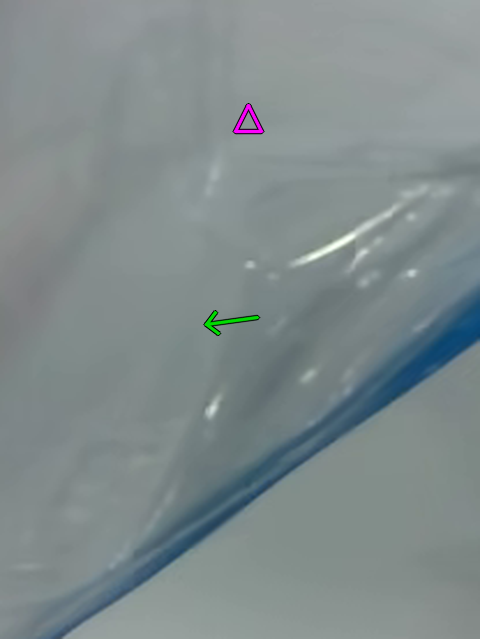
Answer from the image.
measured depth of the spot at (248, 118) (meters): 0.28
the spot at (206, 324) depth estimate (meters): 0.34
